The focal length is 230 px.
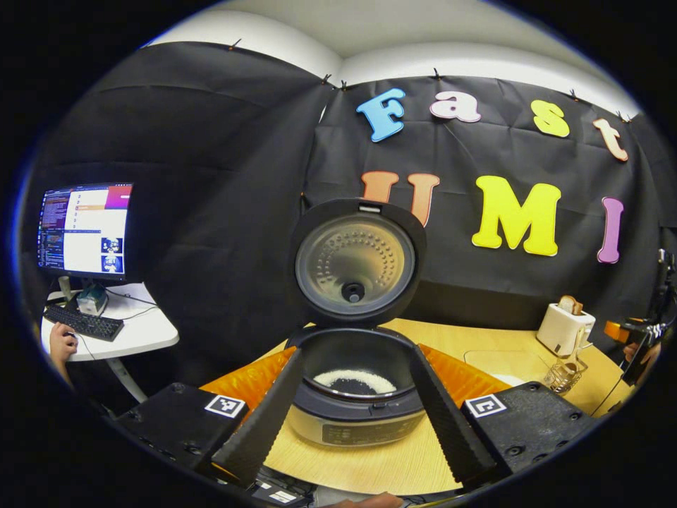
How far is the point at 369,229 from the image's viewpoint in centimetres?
31.7

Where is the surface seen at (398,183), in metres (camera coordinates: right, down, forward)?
(0.231, -0.315, 0.814)

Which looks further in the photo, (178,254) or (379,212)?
(178,254)

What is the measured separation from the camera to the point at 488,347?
50.7cm

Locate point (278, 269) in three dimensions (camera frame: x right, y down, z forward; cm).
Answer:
(-26.1, 7.3, 93.6)

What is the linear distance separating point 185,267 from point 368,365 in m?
0.743

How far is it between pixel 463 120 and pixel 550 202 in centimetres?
49.7

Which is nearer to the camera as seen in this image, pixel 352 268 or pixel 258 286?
pixel 352 268

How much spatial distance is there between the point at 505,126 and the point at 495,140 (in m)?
0.101

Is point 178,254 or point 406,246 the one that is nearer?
point 406,246

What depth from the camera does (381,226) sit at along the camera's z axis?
312 millimetres

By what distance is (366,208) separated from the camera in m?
0.291

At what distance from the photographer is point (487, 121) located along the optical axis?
58.0 centimetres

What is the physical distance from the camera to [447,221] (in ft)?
2.328

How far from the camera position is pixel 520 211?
0.548 meters

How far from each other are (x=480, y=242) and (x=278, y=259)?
0.794m

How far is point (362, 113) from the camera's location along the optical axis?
0.900m
